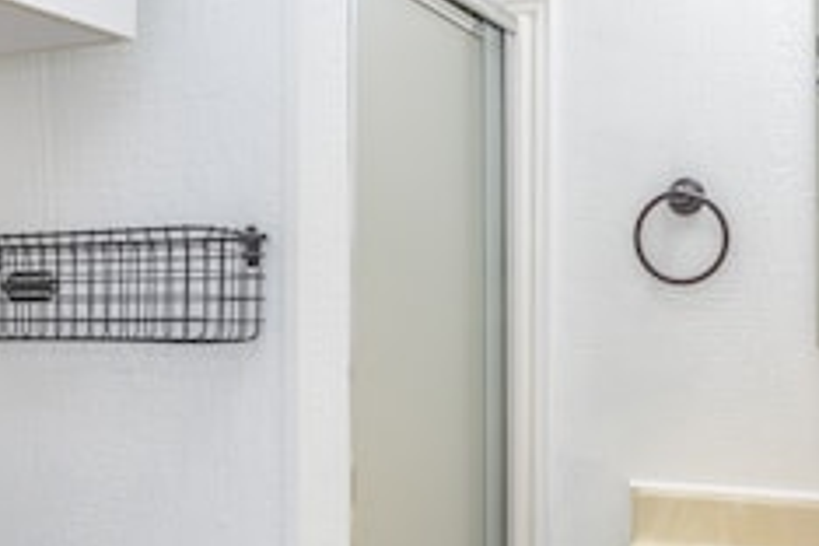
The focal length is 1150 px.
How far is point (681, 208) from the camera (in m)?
2.07
